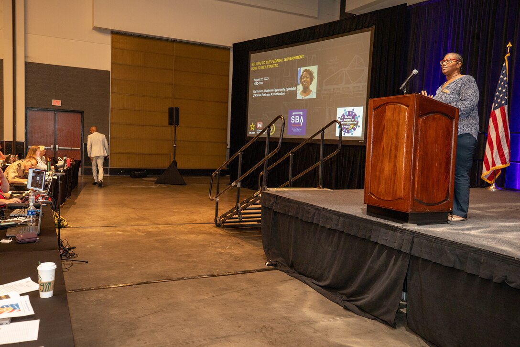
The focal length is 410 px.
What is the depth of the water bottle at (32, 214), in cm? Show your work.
Endpoints: (31, 203), (31, 225)
Actual size: about 16.6 cm
Size in the image = 225 - 203 = 22 px
Distance from the camera = focal length * actual size / size in the image = 410 * 16.6 / 22 = 309.4 cm
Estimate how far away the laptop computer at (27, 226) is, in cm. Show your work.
Endpoints: (5, 235), (41, 220)
Actual size: about 25.6 cm
Size in the image = sqrt((41 - 5)^2 + (235 - 220)^2) = 39 px
Distance from the camera = focal length * actual size / size in the image = 410 * 25.6 / 39 = 269.1 cm
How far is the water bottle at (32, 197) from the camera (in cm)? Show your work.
Endpoints: (32, 189), (31, 205)
Actual size: about 12.1 cm
Size in the image = sqrt((32 - 31)^2 + (205 - 189)^2) = 16 px
Distance from the camera = focal length * actual size / size in the image = 410 * 12.1 / 16 = 310.1 cm
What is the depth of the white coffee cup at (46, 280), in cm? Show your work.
Endpoints: (46, 262), (46, 298)
Actual size: about 14.7 cm
Size in the image = 298 - 262 = 36 px
Distance from the camera = focal length * actual size / size in the image = 410 * 14.7 / 36 = 167.4 cm
